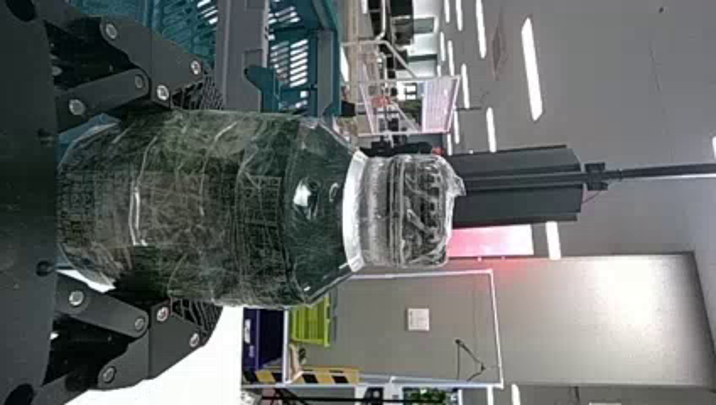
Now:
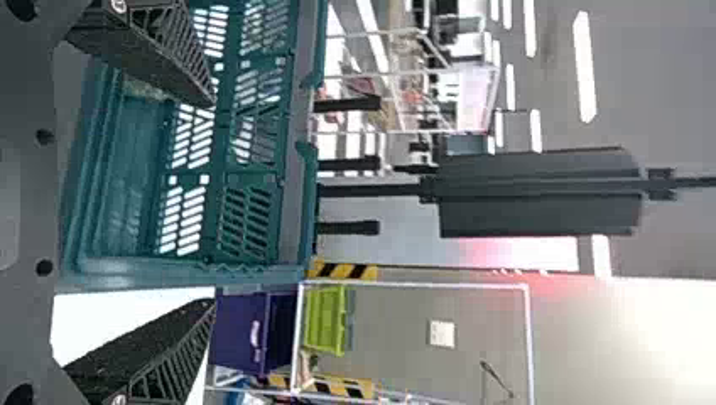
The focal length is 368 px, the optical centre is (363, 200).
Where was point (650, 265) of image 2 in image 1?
[594, 246]
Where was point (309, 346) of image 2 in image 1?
[298, 340]
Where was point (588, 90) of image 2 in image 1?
[536, 90]
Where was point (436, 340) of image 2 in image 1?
[413, 325]
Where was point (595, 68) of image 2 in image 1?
[541, 70]
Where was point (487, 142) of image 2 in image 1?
[446, 140]
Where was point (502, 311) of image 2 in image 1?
[472, 294]
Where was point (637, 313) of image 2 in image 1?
[584, 287]
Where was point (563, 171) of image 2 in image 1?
[518, 168]
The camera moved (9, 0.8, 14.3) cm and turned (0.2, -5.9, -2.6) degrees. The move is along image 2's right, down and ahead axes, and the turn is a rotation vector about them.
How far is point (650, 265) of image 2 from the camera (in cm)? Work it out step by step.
Same point in image 1: (594, 246)
Lens distortion: small
Corrected for the turn = (594, 246) rotated by (-0.2, 5.9, 2.6) degrees = (648, 263)
Disparity in x = 648 - 650 = -2 px, too small to triangulate
Depth ≈ 266.7 cm
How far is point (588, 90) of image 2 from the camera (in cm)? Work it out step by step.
Same point in image 1: (536, 90)
Lens distortion: small
Corrected for the turn = (536, 90) rotated by (-0.2, 5.9, 2.6) degrees = (590, 94)
Disparity in y = 94 - 90 = 4 px, too small to triangulate
Depth ≈ 378.9 cm
